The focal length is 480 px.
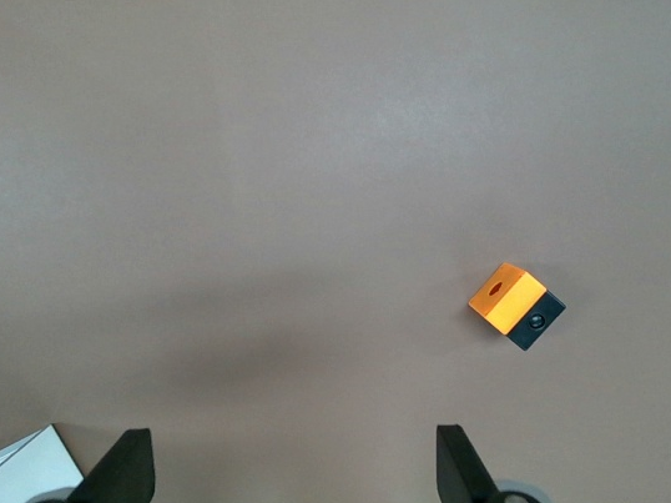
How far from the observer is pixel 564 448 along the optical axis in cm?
66.2

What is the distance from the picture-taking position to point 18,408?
651 millimetres

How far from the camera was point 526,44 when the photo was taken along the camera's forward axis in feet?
1.928

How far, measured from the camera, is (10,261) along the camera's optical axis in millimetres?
623

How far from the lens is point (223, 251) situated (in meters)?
0.623

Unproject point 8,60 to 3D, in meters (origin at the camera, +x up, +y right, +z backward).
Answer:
(0.236, -0.406, -0.589)

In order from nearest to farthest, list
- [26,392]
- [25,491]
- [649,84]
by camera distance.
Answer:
[25,491], [649,84], [26,392]

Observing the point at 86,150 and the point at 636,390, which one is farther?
the point at 636,390

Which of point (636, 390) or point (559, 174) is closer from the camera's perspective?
point (559, 174)

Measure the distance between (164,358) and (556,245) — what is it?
0.537 m

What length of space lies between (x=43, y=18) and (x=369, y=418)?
2.155ft

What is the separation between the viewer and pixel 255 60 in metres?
0.590

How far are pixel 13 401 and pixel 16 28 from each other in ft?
1.601

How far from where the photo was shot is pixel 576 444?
0.661 meters

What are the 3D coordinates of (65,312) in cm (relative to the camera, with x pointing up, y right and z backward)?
(-8.2, -36.1, -63.3)

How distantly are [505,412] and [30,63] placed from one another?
0.762 metres

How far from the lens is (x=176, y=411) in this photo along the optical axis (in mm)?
652

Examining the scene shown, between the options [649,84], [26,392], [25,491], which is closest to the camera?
[25,491]

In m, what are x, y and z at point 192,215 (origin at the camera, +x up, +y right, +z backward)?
(0.046, -0.183, -0.616)

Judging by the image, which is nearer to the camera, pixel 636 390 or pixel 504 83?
pixel 504 83

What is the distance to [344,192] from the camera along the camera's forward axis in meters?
0.612

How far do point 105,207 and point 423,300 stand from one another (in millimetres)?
428

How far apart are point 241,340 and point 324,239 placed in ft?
0.574
